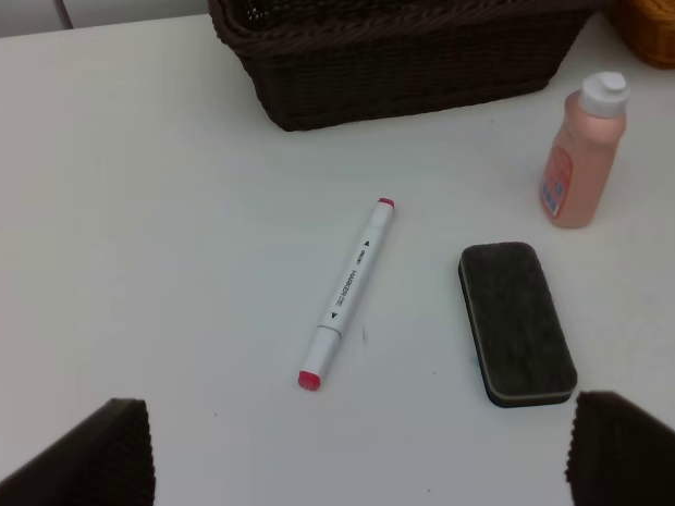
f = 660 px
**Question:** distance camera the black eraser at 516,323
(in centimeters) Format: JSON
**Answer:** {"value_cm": 42.2}

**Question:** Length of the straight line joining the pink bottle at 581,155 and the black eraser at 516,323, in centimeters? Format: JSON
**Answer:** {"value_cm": 11.7}

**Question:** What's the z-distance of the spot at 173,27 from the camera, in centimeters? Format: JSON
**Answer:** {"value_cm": 64.7}

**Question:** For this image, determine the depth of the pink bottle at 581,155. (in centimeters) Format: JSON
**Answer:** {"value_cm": 43.0}

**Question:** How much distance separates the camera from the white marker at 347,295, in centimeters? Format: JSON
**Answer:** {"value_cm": 44.8}

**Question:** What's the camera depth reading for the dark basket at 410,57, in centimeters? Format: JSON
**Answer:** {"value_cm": 50.3}

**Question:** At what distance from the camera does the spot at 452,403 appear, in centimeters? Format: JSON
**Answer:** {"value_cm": 41.0}

